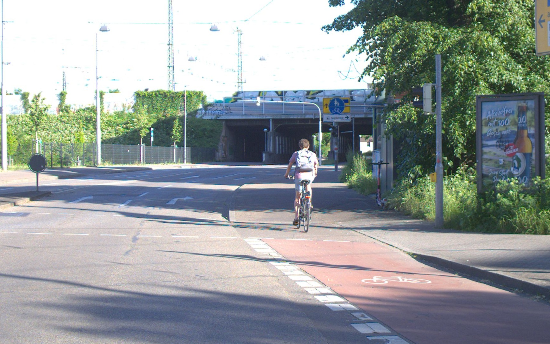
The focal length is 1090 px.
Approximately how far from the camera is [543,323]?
9.65m

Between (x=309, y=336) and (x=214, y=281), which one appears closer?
(x=309, y=336)

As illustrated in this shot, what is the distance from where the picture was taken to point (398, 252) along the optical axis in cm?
1790

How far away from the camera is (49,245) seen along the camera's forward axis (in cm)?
1731

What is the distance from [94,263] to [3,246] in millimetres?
3168

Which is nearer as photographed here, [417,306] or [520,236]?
[417,306]

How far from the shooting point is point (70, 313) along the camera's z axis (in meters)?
9.92

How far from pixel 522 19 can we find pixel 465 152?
130 inches

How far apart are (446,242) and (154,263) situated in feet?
21.2

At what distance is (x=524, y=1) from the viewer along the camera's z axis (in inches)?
1000

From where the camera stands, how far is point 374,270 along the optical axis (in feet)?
48.9

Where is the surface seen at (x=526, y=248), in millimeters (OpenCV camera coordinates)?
(4010, 1204, 17378)

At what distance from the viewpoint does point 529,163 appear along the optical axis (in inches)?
825

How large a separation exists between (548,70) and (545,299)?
1590cm

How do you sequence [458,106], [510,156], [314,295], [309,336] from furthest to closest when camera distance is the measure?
[458,106] > [510,156] > [314,295] > [309,336]

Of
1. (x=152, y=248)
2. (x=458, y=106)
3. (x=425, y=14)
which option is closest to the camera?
(x=152, y=248)

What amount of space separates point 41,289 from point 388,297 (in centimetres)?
369

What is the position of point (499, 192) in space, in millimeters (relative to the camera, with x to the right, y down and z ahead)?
(4381, 395, 21252)

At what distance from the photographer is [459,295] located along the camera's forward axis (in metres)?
11.9

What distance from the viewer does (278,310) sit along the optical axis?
10412 mm

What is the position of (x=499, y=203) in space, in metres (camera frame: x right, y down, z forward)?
(4.37, 0.61, 21.25)

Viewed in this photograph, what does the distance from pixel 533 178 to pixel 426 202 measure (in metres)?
4.97
